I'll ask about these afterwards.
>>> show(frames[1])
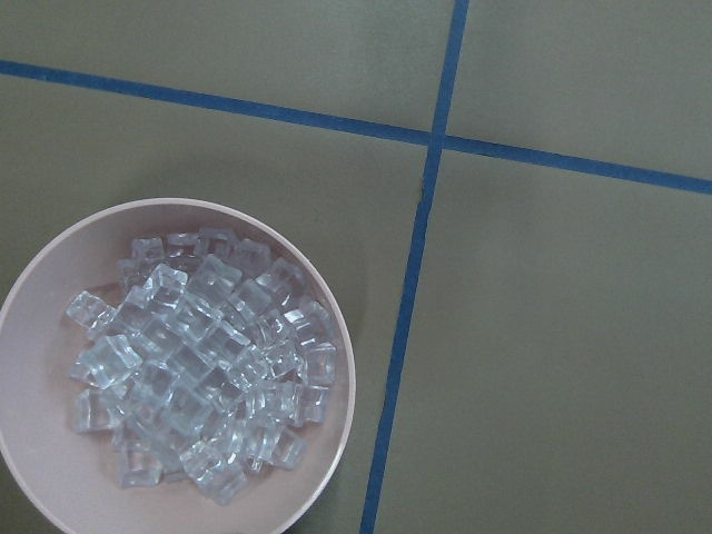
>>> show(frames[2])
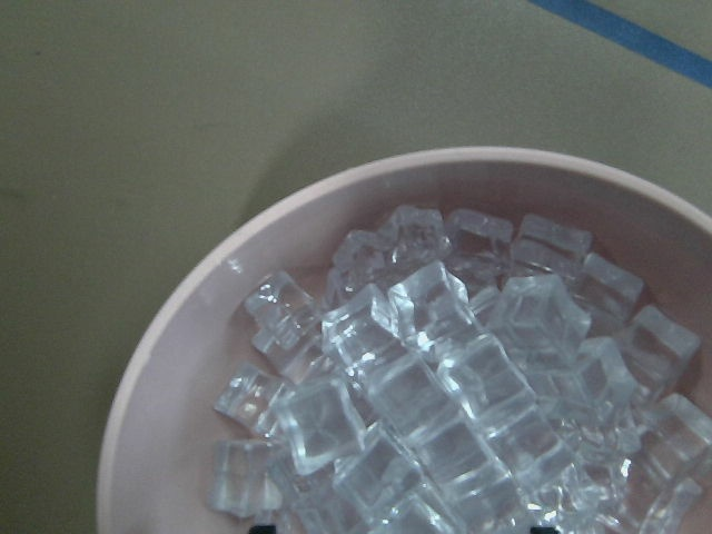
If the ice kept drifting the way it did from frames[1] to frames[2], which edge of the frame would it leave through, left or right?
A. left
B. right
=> B. right
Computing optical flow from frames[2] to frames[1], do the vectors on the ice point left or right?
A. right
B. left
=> B. left
